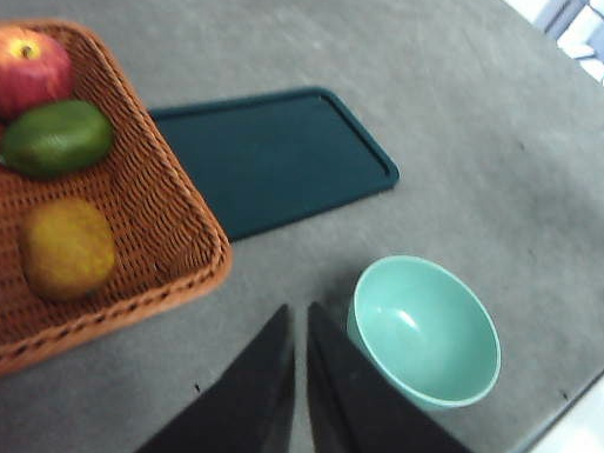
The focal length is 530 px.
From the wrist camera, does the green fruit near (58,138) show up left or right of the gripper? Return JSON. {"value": "left"}
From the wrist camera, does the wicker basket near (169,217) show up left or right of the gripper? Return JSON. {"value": "left"}
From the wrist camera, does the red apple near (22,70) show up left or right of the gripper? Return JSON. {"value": "left"}
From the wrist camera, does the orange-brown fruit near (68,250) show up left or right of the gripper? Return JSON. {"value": "left"}
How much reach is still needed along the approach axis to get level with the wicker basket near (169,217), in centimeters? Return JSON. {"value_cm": 26.0}
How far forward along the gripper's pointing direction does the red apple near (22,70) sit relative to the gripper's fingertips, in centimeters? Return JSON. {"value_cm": 30.0}
